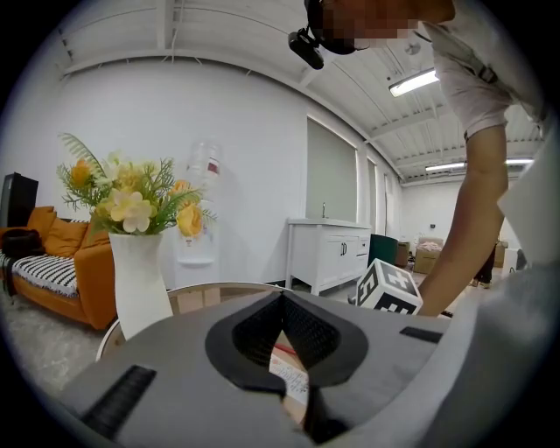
(1) camera to the spot at column 288, row 170 distance pls
In feet, please. Answer in JSON.
Solution: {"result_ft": 4.9}
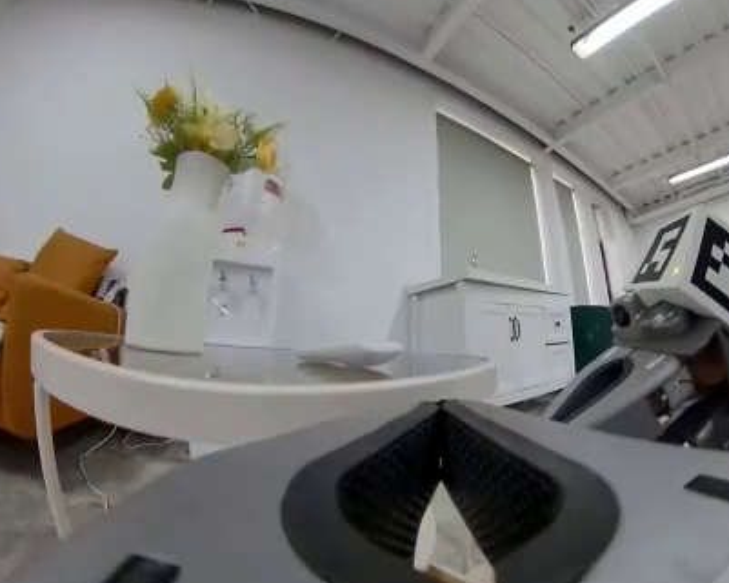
(2) camera to the spot at column 259, row 44 distance pls
In feet, please. Answer in JSON.
Solution: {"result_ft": 5.0}
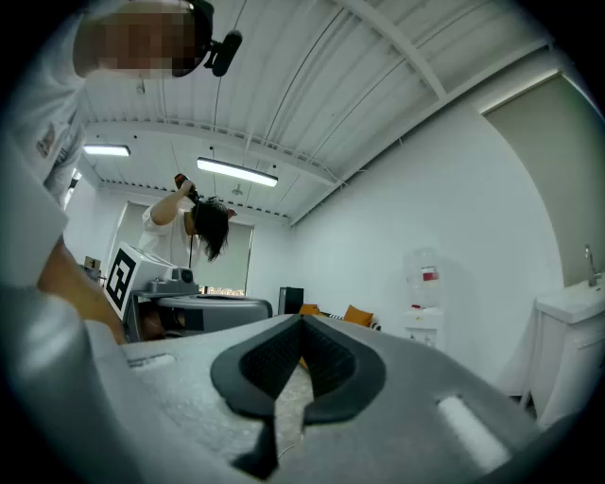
(3) camera to the spot at column 202, row 277 distance pls
In feet, please. Answer in JSON.
Solution: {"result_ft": 9.0}
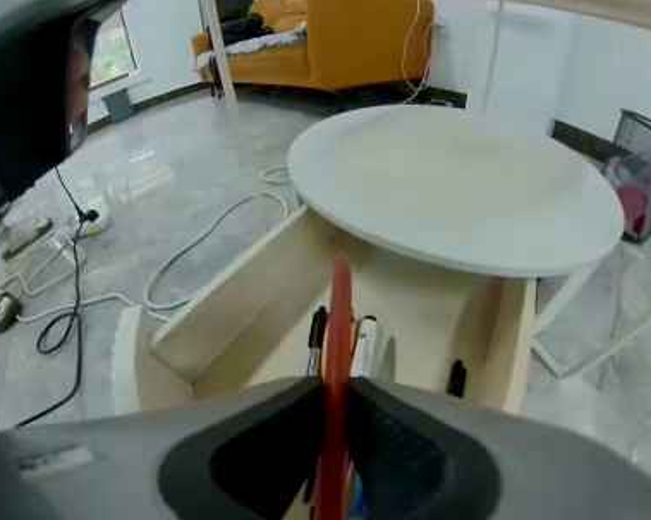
(4) camera to the spot at column 217, row 294 distance pls
In feet, please. Answer in JSON.
Solution: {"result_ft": 0.7}
